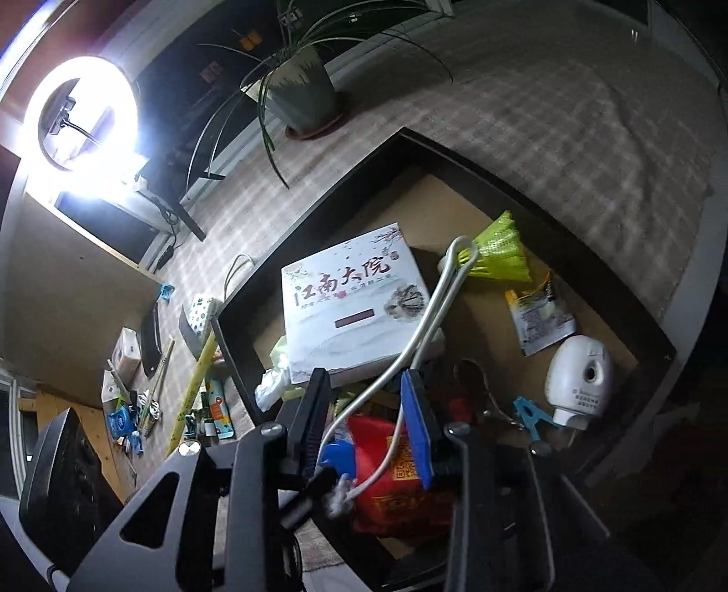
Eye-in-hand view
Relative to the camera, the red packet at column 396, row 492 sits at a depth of 6.8 inches.
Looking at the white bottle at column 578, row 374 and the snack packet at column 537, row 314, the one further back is the snack packet.
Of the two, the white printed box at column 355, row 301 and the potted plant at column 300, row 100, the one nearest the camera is the white printed box.
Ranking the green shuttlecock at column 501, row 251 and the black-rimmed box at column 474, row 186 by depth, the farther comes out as the black-rimmed box.
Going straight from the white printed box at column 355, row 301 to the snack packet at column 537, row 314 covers 6.2 inches.
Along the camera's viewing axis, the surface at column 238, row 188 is 18.1 inches out.
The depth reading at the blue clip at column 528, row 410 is 7.6 inches.
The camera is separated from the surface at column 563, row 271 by 8.1 inches.
